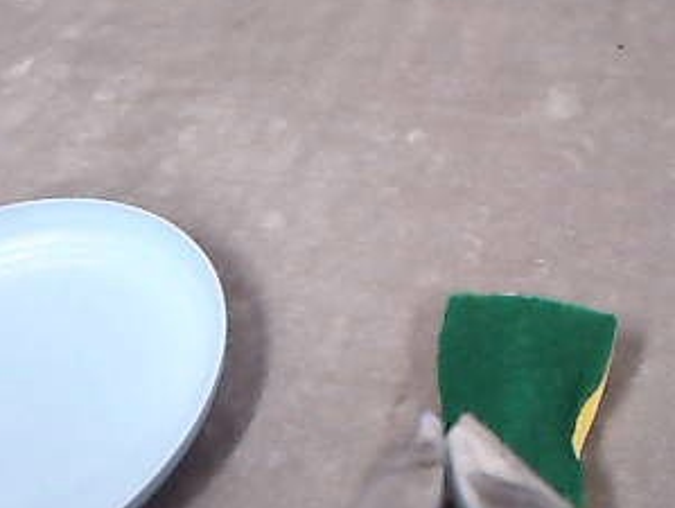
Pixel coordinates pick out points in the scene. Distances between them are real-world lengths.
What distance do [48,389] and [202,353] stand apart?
67 millimetres

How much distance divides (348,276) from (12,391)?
148 millimetres

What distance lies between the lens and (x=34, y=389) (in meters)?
0.44

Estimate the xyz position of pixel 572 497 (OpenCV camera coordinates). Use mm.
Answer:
(79, 82, 337)

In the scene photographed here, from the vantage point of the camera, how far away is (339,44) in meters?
0.57

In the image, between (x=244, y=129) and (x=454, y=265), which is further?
(x=244, y=129)

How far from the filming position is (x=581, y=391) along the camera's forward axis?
363mm

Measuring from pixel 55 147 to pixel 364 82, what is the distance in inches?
6.57

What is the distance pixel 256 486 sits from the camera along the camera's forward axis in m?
0.40

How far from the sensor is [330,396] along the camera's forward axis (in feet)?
1.36

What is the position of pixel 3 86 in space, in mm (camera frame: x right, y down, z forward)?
(-188, -95, 607)

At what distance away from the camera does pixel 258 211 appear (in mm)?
497

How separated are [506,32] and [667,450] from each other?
0.27 metres

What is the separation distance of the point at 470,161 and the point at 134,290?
16.8cm

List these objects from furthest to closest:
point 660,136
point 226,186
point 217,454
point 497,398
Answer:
point 226,186 > point 660,136 > point 217,454 > point 497,398

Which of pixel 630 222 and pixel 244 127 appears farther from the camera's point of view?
pixel 244 127

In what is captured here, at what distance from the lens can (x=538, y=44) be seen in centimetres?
54.1

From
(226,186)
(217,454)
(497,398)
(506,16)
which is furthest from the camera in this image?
(506,16)

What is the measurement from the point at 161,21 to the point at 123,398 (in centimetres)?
27.8

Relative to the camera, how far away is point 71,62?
61.1 cm

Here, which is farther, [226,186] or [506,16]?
[506,16]

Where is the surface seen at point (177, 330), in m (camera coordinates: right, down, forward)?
(-0.068, 0.033, 0.444)

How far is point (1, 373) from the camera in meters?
0.45
